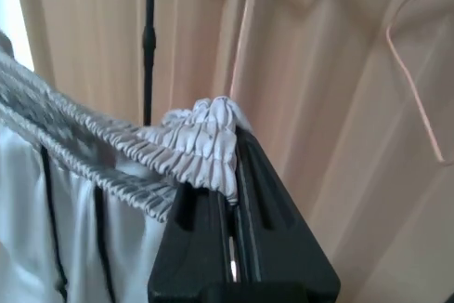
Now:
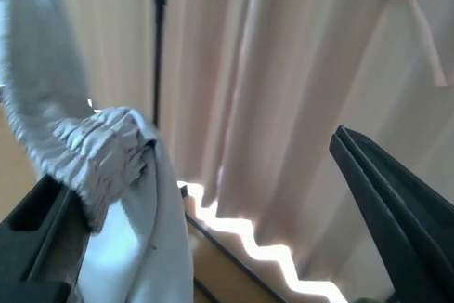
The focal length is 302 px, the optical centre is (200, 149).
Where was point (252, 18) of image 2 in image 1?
[240, 62]
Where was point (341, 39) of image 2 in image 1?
[327, 84]
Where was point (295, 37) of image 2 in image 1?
[282, 81]
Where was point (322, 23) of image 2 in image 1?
[308, 69]
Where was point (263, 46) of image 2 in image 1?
[251, 89]
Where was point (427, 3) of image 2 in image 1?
[409, 51]
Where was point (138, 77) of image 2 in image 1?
[129, 117]
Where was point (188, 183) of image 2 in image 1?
hidden
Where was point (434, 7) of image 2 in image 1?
[416, 56]
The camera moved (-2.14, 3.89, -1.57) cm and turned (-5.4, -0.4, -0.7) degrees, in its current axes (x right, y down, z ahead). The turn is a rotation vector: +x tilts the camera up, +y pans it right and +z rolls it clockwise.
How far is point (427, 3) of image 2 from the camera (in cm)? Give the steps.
In image 1: (409, 51)
Lens distortion: too large to triangulate
Depth by eye ≈ 51.4 cm
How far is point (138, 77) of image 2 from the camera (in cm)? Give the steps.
In image 1: (129, 117)
Lens distortion: small
With the camera's turn undone = (129, 117) rotated by (5.4, 0.4, 0.7) degrees = (131, 87)
Parallax in y = 87 - 77 = 10 px
Pixels from centre = 87 - 149 = -62 px
Depth = (focal length × move down - pixels from centre × move ahead) / parallax = (302 × 3.89 - (-62) × (-1.57)) / 10 = (1174.78 - 97.34) / 10 = 1077.44 / 10 = 107.7 cm
